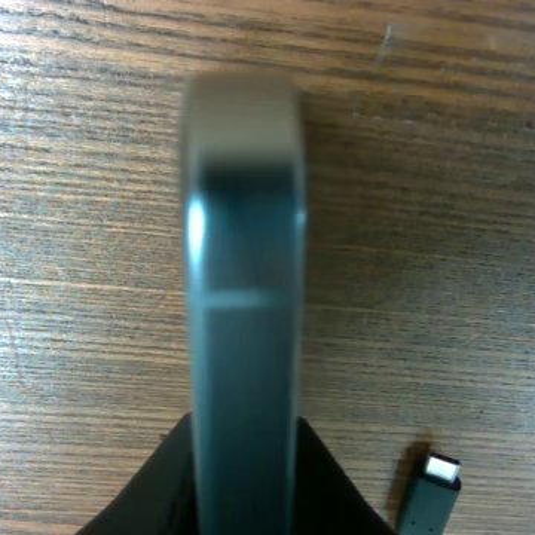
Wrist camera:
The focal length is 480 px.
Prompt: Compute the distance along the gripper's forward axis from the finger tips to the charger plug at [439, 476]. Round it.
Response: Approximately 2 cm.

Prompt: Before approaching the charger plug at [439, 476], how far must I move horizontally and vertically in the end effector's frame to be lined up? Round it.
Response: Right by 5 cm, then down by 3 cm.

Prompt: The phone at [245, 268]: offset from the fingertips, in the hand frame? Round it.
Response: Right by 0 cm, then up by 5 cm, then back by 2 cm.

